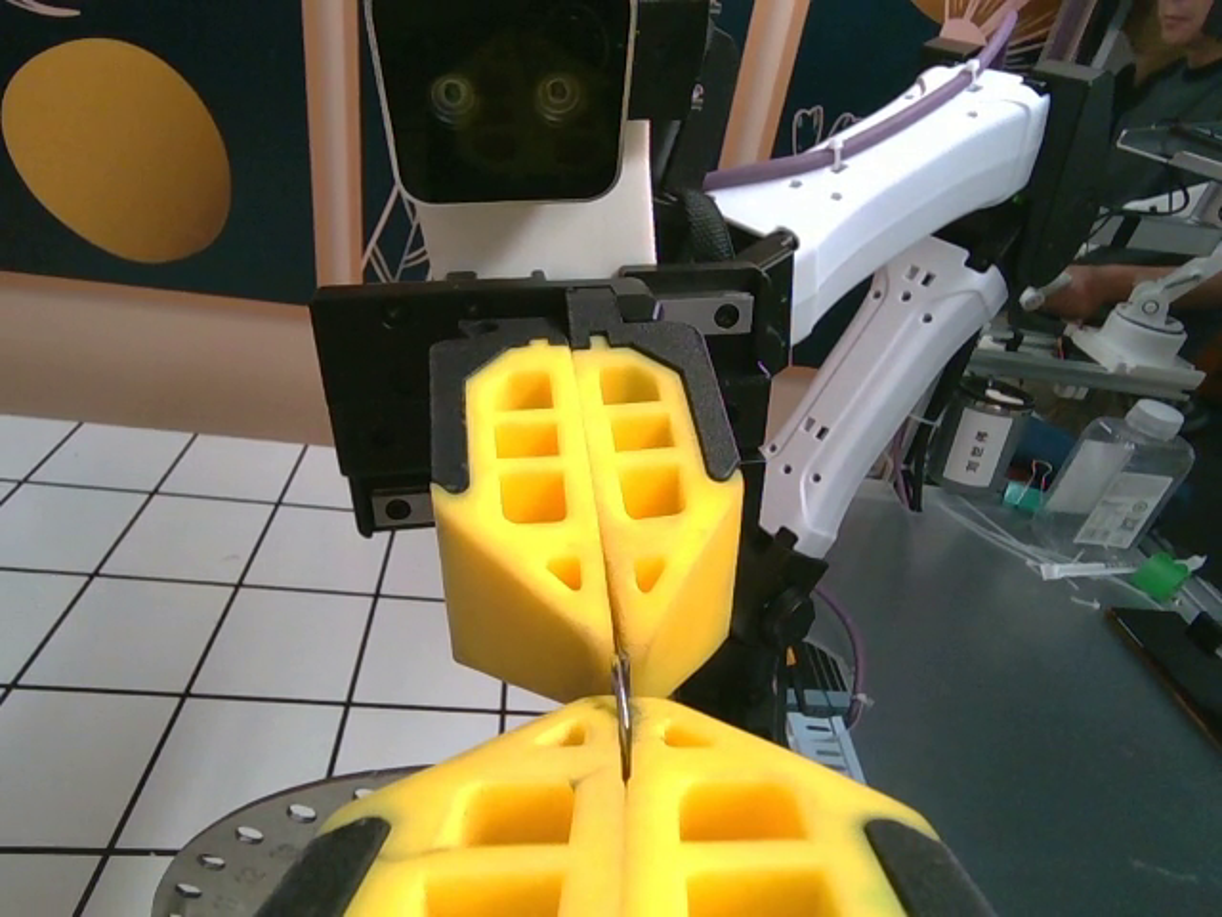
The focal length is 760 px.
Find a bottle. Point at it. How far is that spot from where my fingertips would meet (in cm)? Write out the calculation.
Where the fingertips would meet: pixel (618, 737), depth: about 9.4 cm
Bottle: pixel (1127, 467), depth: about 70.4 cm
Forward = object depth - fingertip depth = 70.4 - 9.4 = 61.0 cm
Right of the fingertips: about 48.8 cm
Down from the fingertips: about -3.0 cm
Total distance = sqrt(forward^2 + right^2 + down^2) = sqrt(61.0^2 + 48.8^2 + (-3.0)^2) = 78.2 cm
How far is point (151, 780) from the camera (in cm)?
42.5
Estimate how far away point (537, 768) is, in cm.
7.3
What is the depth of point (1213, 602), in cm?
71.4
